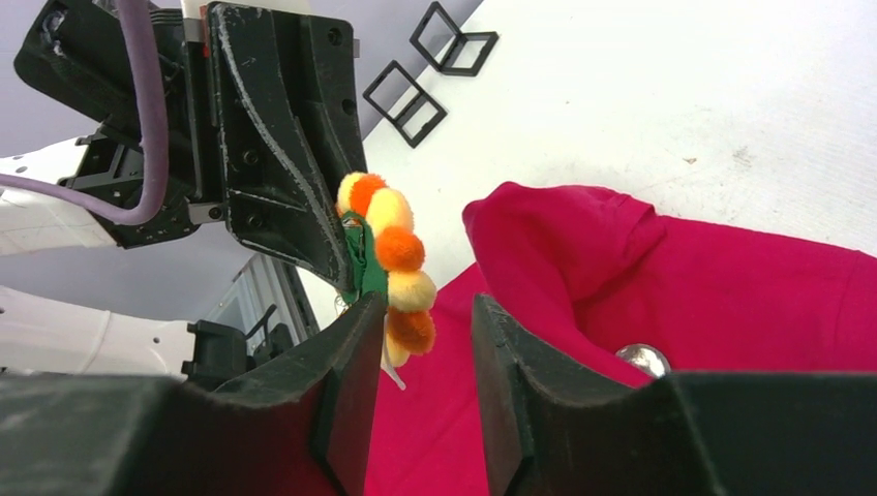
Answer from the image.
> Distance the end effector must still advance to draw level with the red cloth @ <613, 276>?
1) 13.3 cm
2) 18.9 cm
1
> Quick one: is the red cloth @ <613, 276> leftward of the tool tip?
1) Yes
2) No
2
